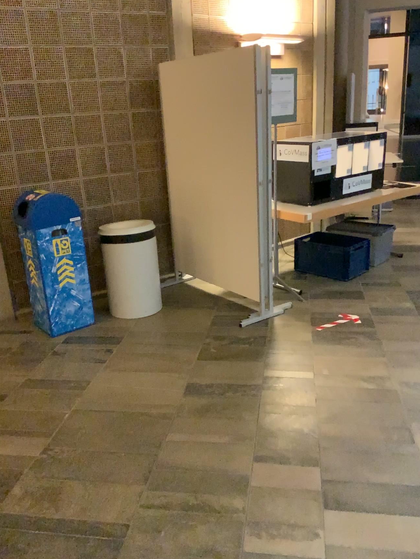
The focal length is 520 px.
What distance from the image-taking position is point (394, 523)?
2005mm

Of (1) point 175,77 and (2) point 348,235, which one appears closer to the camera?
(1) point 175,77

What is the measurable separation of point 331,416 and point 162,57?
3.34 m

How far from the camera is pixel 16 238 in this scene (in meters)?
4.07

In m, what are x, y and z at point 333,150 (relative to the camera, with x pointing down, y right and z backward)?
(-1.09, 1.05, -4.42)

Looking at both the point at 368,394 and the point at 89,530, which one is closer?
the point at 89,530

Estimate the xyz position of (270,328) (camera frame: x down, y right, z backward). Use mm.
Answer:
(360, 442, -3820)

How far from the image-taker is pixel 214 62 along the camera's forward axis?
3.75 metres

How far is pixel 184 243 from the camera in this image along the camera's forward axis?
471cm

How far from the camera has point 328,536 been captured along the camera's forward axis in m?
1.97

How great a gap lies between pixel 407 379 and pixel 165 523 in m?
1.68

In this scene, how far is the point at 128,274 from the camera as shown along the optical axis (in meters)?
4.06

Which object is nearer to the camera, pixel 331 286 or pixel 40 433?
pixel 40 433

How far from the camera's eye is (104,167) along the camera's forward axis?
442 centimetres

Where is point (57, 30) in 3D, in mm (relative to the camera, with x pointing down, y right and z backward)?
(-1904, -1164, -3962)

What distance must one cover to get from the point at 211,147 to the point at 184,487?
2.61m

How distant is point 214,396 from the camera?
117 inches

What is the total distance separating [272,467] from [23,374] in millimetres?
1803

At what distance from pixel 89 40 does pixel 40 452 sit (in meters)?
3.17

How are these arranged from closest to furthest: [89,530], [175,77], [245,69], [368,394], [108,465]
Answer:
1. [89,530]
2. [108,465]
3. [368,394]
4. [245,69]
5. [175,77]

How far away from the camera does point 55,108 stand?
4.09 m

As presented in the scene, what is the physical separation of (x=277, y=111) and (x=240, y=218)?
901 millimetres

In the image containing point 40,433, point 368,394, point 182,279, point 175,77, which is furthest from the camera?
point 182,279
